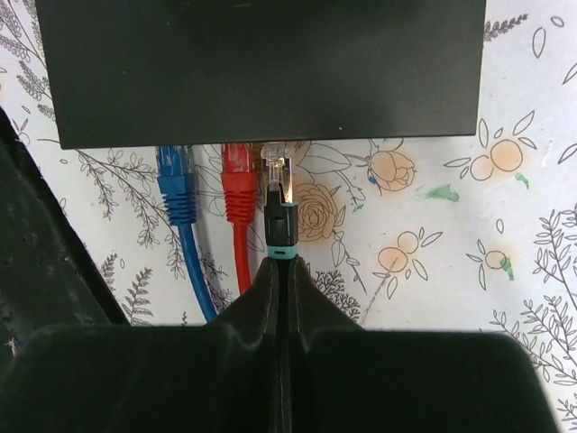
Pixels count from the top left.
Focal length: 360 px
### Where along the depth axis is pixel <337, 299>, counting from the camera?
16.5 cm

### Depth estimate for pixel <333, 243>, please.
15.9 cm

### Let me check the distance from pixel <337, 299> to pixel <473, 229>.
6.6 cm

### Distance of pixel <359, 162> from the lens?
14.9 cm

### Pixel <473, 229> is less than 23 cm from camera, true?
yes

### Could you estimate how far pixel <516, 227> is from the camera?
14.3 cm

